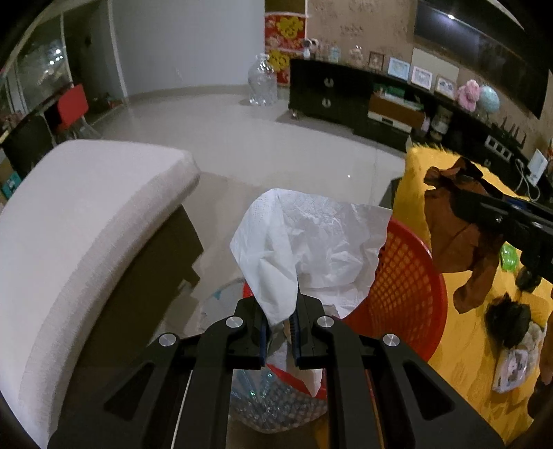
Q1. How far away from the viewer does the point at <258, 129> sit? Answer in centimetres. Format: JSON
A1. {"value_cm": 120.3}

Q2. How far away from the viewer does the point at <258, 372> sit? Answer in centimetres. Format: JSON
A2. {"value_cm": 28.2}

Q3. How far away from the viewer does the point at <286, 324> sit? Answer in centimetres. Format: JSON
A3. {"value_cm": 8.7}

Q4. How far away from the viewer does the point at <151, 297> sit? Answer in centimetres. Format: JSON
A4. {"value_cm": 36.3}

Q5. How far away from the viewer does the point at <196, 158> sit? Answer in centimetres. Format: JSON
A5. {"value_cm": 103.0}

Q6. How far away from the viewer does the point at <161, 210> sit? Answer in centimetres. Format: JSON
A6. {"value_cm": 29.5}

